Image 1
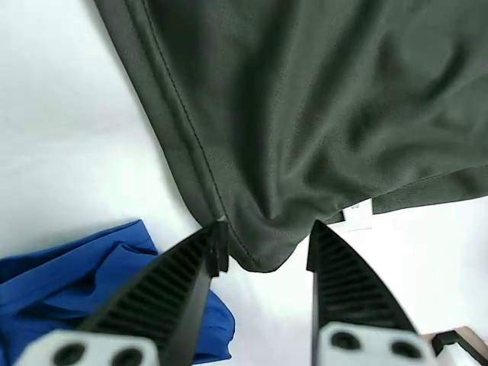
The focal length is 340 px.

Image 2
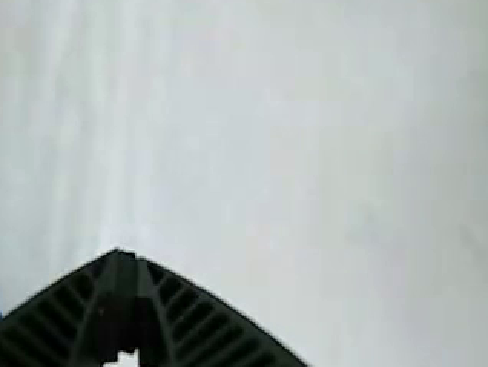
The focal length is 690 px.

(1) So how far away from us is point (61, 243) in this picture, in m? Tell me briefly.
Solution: Roughly 0.201 m.
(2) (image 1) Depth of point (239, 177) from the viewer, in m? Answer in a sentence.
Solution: Its depth is about 0.186 m.
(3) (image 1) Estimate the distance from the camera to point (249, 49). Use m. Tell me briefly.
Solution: About 0.158 m from the camera.
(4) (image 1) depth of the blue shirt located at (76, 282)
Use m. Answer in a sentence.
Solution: Its depth is about 0.193 m.
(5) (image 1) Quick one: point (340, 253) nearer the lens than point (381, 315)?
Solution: no
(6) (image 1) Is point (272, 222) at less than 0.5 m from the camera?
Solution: yes
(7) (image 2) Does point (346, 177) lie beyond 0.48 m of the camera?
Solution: no
